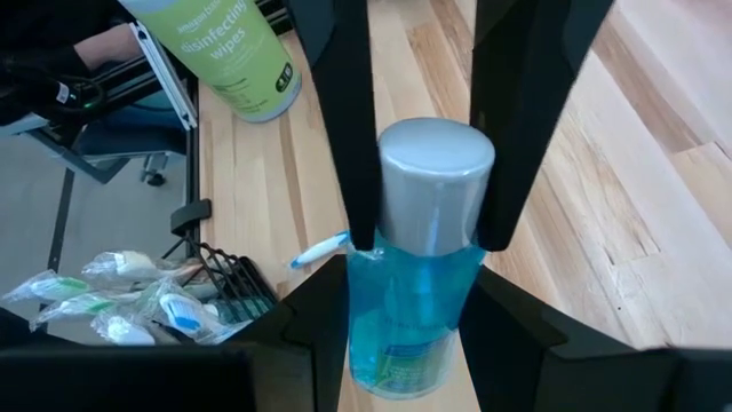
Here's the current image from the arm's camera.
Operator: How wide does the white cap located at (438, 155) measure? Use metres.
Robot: 0.019 metres
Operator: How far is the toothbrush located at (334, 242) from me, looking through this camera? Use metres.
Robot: 0.390 metres
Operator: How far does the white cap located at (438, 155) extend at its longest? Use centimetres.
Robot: 2.8 centimetres
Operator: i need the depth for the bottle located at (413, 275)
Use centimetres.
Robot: 7.8 centimetres
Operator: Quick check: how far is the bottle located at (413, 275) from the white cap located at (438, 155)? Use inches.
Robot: 1.0 inches
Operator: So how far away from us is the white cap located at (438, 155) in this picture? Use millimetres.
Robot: 67 millimetres
